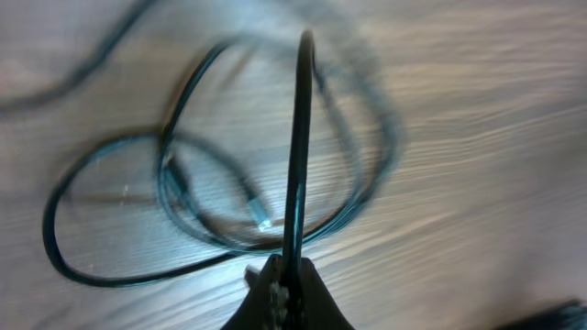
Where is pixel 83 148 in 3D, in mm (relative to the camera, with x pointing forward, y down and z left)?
(163, -9, 117)

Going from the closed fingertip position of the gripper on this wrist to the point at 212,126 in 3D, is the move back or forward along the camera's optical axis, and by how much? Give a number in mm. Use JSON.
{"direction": "forward", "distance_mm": 82}

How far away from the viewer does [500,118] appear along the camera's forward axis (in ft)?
0.772

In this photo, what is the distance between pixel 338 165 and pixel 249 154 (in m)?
0.065

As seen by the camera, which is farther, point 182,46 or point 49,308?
point 49,308

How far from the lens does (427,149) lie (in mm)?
228

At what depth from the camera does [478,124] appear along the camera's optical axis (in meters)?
0.231

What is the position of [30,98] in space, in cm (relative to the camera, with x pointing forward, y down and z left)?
(14.8, -3.4, 13.2)

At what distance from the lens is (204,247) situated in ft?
0.687

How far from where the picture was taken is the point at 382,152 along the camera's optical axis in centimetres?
21.8

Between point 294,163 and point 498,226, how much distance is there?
0.929 feet

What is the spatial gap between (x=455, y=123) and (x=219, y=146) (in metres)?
0.175

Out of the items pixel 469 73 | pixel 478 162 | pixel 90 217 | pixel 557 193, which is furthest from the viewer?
pixel 557 193

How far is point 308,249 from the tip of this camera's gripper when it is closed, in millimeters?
146

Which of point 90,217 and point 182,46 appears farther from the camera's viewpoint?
point 90,217

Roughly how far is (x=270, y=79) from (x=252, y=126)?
0.031 metres

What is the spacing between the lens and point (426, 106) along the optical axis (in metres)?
0.212

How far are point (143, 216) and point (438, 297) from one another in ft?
0.970

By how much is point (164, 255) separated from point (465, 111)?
24.1 cm

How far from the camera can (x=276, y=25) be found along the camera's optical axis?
165 millimetres

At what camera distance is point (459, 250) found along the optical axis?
28.8cm

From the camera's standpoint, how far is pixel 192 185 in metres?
0.189

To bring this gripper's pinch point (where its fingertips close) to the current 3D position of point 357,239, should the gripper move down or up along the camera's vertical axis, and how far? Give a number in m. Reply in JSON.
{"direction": "down", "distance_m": 0.028}

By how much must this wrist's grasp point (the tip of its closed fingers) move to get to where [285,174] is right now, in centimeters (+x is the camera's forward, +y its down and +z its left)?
(10.8, -2.7, 0.5)

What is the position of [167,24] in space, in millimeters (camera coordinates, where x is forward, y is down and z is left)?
(151, -72, 65)

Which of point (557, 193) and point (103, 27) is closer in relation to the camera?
point (103, 27)

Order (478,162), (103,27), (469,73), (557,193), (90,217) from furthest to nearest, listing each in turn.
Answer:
(557,193) → (478,162) → (469,73) → (90,217) → (103,27)
